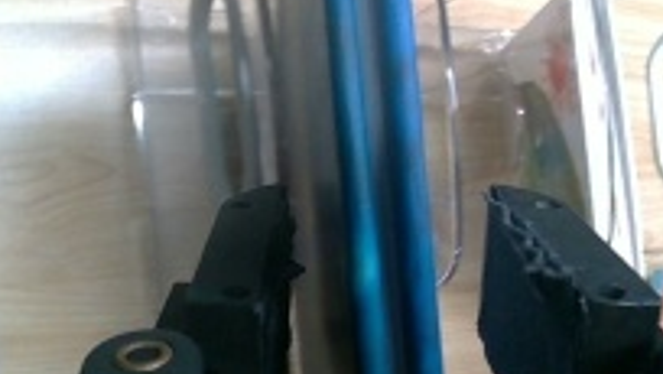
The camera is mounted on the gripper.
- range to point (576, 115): 30.1 cm
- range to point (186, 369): 6.8 cm
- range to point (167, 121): 33.3 cm
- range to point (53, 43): 31.2 cm
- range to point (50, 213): 30.3 cm
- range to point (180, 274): 32.7 cm
